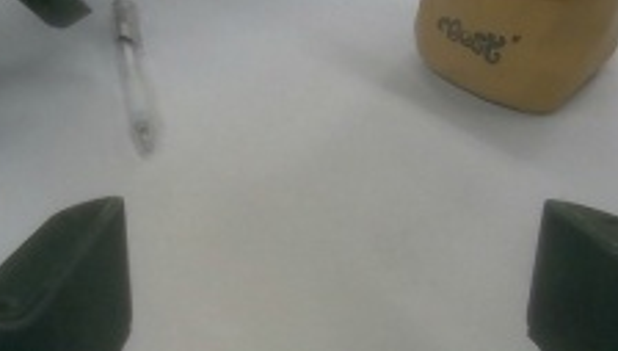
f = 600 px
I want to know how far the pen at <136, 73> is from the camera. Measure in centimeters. 32.3
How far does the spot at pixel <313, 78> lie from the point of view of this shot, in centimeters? 30.2
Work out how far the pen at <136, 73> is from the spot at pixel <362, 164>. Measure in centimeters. 14.3
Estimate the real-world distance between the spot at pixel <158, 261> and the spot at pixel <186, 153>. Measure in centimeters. 6.0
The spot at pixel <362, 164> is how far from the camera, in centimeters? 25.8
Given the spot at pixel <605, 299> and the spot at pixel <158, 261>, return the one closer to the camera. spot at pixel <605, 299>
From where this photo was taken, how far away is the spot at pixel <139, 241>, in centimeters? 24.6
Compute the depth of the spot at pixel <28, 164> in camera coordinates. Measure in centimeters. 29.0
